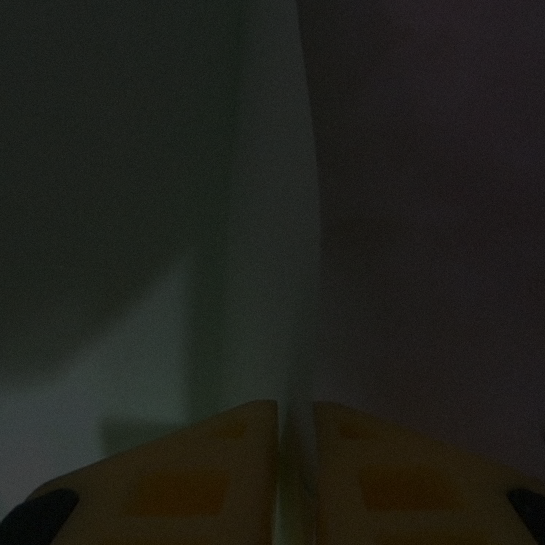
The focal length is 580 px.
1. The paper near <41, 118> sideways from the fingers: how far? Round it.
4cm left
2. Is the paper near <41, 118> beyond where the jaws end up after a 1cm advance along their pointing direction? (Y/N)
Y
